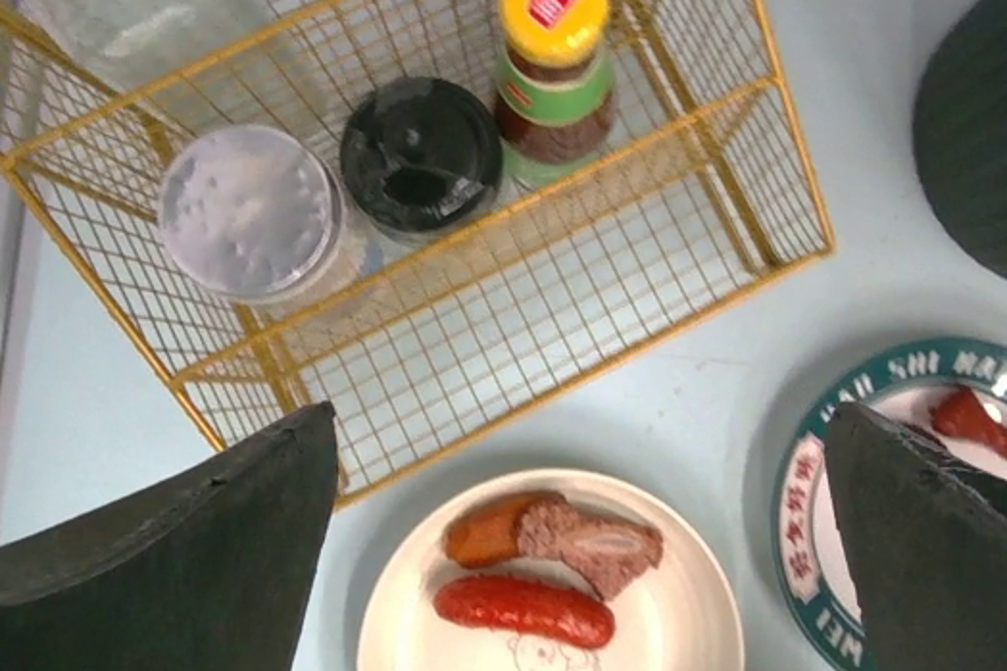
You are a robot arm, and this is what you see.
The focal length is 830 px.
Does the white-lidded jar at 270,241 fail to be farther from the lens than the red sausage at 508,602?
yes

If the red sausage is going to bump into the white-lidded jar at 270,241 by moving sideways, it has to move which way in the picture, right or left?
left

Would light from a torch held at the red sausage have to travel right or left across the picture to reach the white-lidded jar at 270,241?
left

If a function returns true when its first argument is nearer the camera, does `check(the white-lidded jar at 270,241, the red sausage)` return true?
yes

